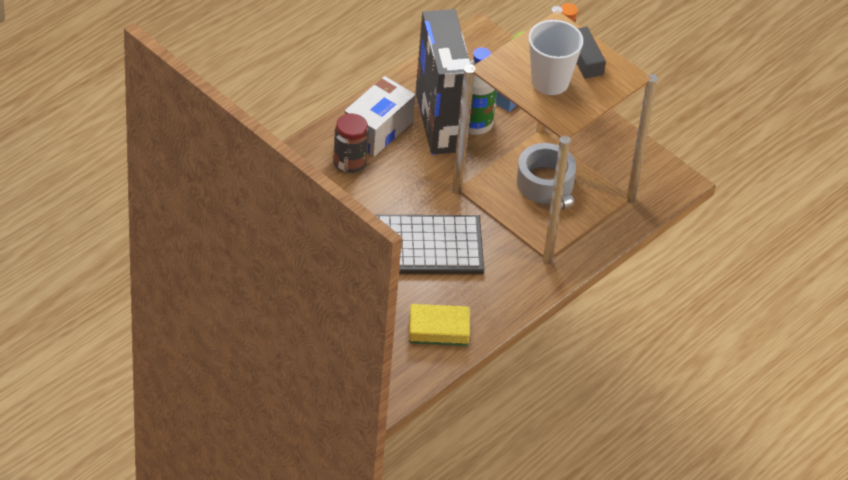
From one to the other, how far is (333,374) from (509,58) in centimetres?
63.7

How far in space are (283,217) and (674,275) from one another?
169.0cm

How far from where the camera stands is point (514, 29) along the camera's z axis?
20.824ft

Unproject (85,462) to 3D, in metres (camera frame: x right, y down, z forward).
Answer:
(-0.668, 0.439, 5.454)

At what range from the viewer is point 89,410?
5540 millimetres

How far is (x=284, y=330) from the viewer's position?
4.565 meters

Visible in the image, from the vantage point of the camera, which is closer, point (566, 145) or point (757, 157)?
point (566, 145)

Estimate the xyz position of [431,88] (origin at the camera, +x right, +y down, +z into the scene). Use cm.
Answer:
(1.3, -26.9, 490.8)

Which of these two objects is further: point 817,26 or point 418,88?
point 817,26

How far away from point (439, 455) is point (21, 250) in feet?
3.313

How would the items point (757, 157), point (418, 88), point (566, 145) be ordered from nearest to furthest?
1. point (566, 145)
2. point (418, 88)
3. point (757, 157)

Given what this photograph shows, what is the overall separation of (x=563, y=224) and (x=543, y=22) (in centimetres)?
41.8

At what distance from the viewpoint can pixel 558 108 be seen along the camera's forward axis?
15.241 ft

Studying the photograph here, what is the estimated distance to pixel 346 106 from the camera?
504.6cm

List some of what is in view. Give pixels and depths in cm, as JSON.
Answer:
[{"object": "jar", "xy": [351, 143], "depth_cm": 487.2}, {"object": "cup", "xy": [553, 55], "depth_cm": 468.6}]

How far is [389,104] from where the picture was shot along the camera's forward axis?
4.955 meters

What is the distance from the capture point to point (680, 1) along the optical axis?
6.444 metres

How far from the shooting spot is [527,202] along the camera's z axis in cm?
490.8
